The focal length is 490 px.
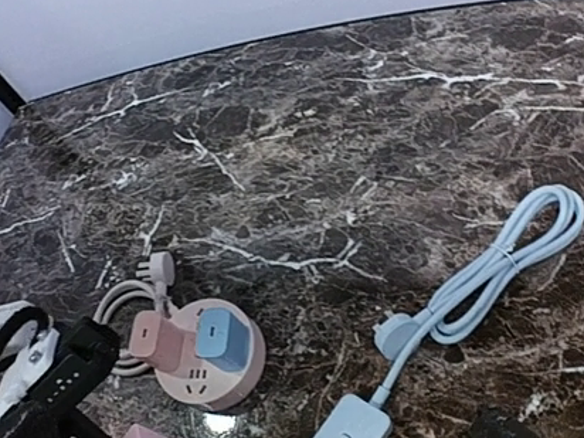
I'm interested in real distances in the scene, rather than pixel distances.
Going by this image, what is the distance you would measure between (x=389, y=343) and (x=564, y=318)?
0.487 feet

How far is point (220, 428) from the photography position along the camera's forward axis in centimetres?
39.7

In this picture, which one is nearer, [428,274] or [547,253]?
[547,253]

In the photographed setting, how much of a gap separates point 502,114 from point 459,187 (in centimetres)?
10.6

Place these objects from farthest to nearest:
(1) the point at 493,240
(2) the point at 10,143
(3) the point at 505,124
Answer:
1. (2) the point at 10,143
2. (3) the point at 505,124
3. (1) the point at 493,240

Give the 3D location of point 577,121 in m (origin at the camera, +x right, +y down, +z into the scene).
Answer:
(0.299, -0.097, 0.440)

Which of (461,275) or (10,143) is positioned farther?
(10,143)

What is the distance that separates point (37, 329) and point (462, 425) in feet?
0.991

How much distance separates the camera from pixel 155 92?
0.716m

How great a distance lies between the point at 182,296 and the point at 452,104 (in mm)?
357

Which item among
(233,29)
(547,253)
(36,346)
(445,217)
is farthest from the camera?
(233,29)

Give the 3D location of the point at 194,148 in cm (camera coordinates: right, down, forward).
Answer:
(-12.4, -9.0, 60.8)

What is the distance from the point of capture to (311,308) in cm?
43.5

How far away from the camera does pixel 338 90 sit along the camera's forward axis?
1.901 ft

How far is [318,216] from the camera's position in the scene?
1.601ft

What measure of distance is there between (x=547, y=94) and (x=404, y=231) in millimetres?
229

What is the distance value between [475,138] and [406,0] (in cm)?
27.7

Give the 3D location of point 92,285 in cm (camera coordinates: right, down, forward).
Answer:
(-23.4, 8.1, 53.9)

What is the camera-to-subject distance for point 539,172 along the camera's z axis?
0.428 meters

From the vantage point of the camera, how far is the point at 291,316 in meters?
0.437

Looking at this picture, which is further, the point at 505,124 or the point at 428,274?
the point at 505,124

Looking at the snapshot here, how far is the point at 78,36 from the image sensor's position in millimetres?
758

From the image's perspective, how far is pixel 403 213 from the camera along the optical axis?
0.456 meters
